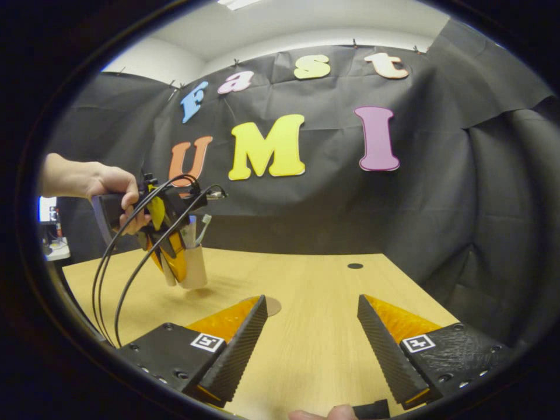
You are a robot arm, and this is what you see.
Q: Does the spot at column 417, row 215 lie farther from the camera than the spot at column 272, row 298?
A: Yes.
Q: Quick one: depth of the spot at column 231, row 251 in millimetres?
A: 830
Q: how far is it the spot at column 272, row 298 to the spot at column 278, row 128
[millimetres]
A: 752
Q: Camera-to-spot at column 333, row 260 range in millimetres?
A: 631
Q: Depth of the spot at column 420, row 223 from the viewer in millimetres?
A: 547
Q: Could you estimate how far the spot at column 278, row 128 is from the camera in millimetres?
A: 770
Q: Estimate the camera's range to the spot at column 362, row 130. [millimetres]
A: 608
